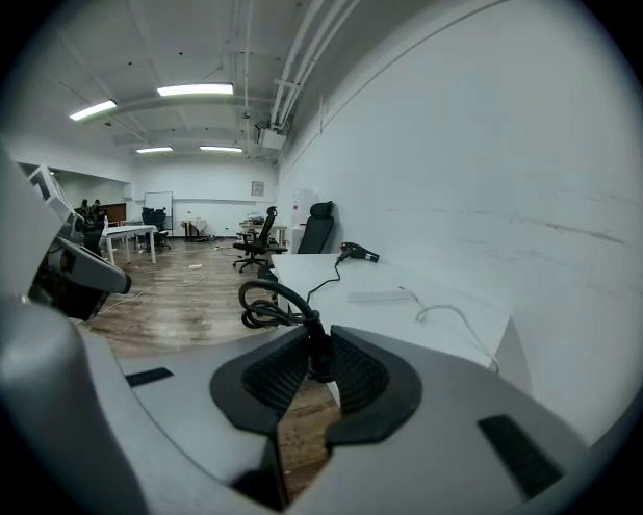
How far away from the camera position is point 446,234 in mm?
548

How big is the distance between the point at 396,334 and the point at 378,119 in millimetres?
1247

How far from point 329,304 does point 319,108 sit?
2.564m

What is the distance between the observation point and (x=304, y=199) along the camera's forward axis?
71.71 inches

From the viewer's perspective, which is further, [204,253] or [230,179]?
[230,179]

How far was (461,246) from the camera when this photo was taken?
0.494m

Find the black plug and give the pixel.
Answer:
(317, 358)

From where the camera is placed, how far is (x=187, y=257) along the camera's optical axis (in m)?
2.928

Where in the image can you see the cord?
(262, 309)

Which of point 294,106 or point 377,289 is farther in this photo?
point 294,106

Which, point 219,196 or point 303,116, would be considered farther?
point 219,196

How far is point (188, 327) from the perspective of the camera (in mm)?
1141

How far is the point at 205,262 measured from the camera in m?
2.804

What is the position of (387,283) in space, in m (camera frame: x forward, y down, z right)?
(0.579, 0.102, 0.254)

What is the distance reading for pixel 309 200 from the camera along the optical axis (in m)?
1.834

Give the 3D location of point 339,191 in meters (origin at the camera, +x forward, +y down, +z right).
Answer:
(1.367, -0.601, 0.167)

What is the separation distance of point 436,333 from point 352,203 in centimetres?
108.1

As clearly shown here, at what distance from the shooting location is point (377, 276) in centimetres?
65.3

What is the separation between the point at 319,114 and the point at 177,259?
385.1cm
